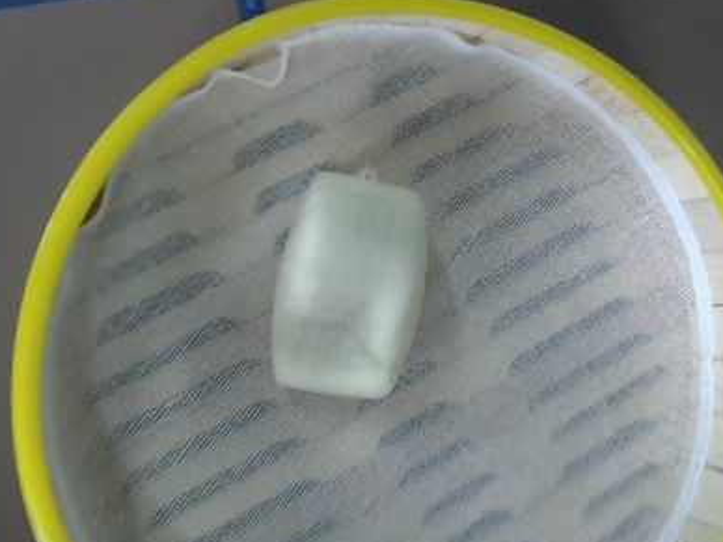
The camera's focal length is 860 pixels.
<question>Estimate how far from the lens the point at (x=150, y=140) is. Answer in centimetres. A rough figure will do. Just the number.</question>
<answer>24</answer>
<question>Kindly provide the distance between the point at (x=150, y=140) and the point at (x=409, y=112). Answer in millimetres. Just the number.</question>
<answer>77</answer>
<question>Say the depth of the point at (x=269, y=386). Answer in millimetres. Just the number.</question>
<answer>254</answer>
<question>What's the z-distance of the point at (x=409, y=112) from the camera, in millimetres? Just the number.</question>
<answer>258</answer>
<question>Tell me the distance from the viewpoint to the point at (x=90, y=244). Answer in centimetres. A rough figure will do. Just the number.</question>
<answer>24</answer>
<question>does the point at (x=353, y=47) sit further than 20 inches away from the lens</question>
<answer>No.</answer>
